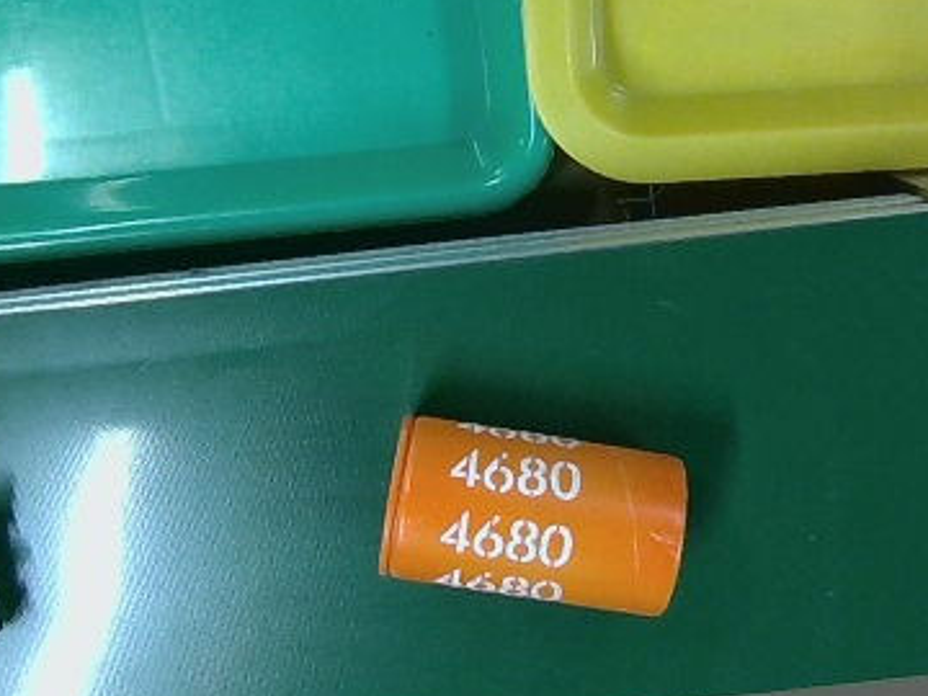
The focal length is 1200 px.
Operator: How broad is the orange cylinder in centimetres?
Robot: 4.5 cm
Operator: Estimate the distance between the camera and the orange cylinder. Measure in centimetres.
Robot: 32.7 cm
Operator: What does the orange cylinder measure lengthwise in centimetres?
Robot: 8.2 cm
